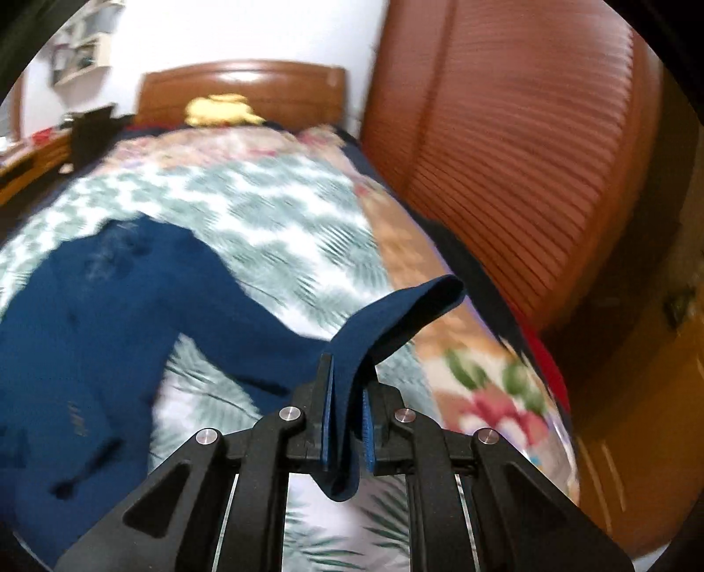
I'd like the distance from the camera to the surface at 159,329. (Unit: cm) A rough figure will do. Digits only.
30
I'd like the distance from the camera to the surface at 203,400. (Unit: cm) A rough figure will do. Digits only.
26
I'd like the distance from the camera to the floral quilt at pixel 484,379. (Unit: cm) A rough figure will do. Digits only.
29
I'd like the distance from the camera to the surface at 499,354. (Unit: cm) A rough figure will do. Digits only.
32
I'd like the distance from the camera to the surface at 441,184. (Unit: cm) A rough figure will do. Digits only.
69
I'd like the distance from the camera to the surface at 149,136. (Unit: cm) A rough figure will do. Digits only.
110
